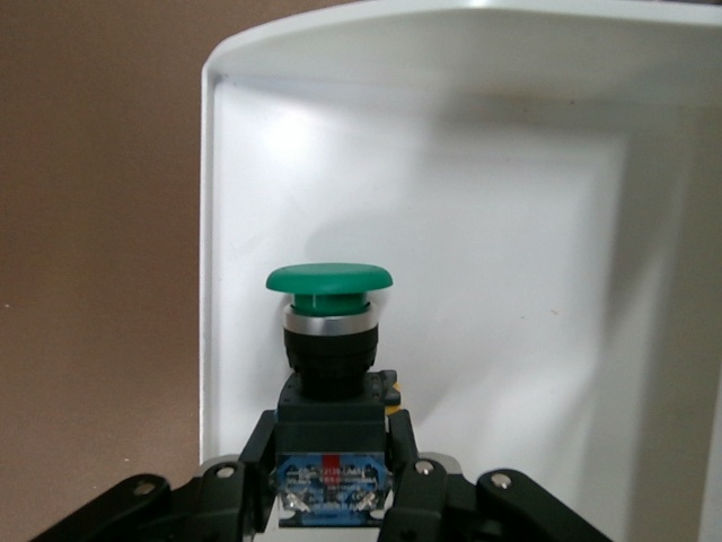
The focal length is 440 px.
**Question:** Please estimate how far the spot at pixel (x=446, y=343) lies from the green-capped button seen at (x=329, y=339). Roughly is fine.
**Answer:** The segment joining the spot at pixel (x=446, y=343) and the green-capped button seen at (x=329, y=339) has a length of 4 inches.

**Question:** Please report the distance between the lens and the spot at pixel (x=107, y=190). Roughly is fine.
**Answer:** The camera is separated from the spot at pixel (x=107, y=190) by 9 inches.

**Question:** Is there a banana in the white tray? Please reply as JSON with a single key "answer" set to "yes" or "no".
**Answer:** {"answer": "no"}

**Question:** Which sits further from the lens, the spot at pixel (x=609, y=385) or the green-capped button seen at (x=329, y=339)?
**Answer:** When the green-capped button seen at (x=329, y=339) and the spot at pixel (x=609, y=385) are compared by camera distance, the farther is the spot at pixel (x=609, y=385).

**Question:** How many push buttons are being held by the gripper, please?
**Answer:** Just one

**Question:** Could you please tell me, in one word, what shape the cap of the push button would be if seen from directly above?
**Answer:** Round

